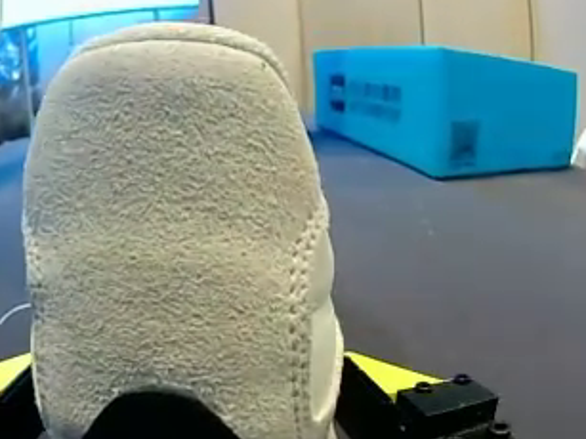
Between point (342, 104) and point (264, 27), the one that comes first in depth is point (342, 104).
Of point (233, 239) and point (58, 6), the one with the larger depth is point (58, 6).
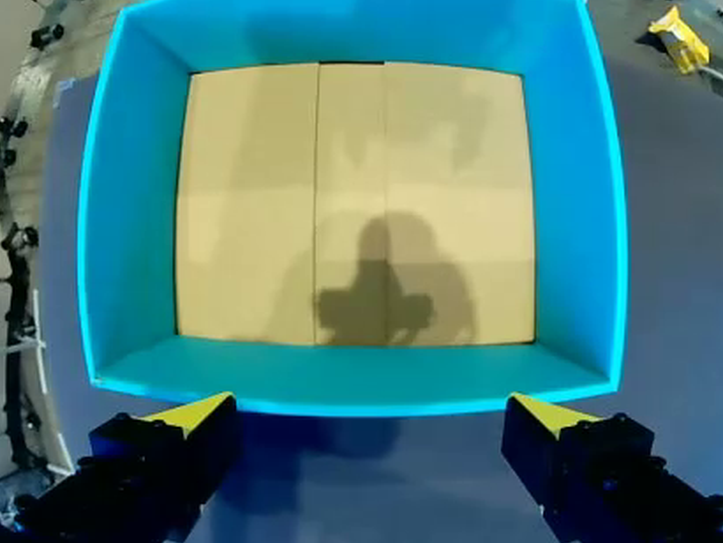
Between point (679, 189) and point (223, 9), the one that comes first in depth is point (223, 9).
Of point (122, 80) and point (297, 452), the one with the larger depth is point (297, 452).
